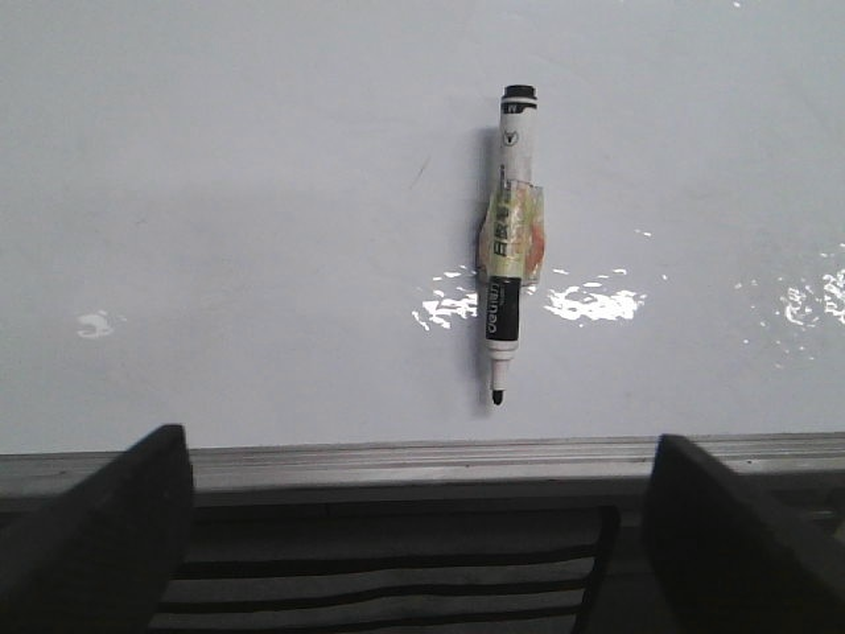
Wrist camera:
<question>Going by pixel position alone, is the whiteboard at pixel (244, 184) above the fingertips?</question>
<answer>Yes.</answer>
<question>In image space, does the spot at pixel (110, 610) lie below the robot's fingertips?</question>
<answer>Yes.</answer>
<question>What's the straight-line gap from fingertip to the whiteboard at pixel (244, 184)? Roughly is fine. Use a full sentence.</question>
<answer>The whiteboard at pixel (244, 184) sits 21 cm from the gripper's fingertips.</answer>
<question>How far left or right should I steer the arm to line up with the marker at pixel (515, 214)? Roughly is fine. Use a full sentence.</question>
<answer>The arm's lateral step to align the jaws with the marker at pixel (515, 214) is 4 cm to the right.</answer>
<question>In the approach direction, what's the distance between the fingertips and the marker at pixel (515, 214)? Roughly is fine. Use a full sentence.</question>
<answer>Ignoring sideways offset, the marker at pixel (515, 214) is ahead of the fingertips along the approach axis by 17 cm.</answer>
